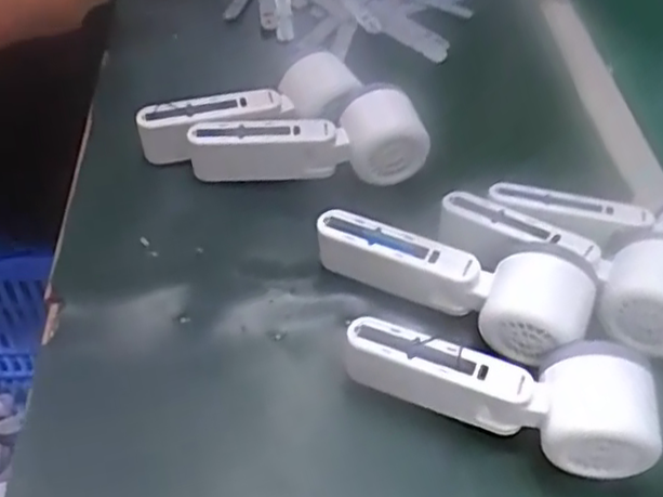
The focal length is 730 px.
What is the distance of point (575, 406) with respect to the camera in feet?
1.222

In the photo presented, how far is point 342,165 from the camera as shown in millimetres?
513

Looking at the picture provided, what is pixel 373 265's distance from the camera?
44.0cm

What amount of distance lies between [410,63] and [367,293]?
0.267m

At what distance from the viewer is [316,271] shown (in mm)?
476

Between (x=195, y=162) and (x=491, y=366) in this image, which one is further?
(x=195, y=162)

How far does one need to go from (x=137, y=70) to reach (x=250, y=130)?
0.149 m

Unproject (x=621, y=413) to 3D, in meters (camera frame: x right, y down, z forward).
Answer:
(0.144, 0.082, 0.364)

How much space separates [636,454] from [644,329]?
3.15 inches

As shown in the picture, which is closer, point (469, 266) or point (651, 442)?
point (651, 442)

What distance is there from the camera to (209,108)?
1.618 feet

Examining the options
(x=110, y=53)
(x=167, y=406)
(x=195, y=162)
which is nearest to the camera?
(x=167, y=406)

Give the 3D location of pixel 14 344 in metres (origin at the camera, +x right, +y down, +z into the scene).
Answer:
(-0.423, 0.128, 0.956)

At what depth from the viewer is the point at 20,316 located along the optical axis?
35.78 inches

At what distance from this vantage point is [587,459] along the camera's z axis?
379mm

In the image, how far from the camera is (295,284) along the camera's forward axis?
0.470 metres

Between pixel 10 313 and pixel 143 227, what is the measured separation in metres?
0.521

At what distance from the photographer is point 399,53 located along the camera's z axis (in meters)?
0.631

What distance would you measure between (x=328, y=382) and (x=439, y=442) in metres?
0.070

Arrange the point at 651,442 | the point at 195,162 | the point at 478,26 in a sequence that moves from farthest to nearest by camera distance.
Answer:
1. the point at 478,26
2. the point at 195,162
3. the point at 651,442

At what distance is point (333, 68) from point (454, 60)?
0.185 m

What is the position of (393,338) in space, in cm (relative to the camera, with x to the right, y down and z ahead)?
(3.4, 4.9, 39.8)
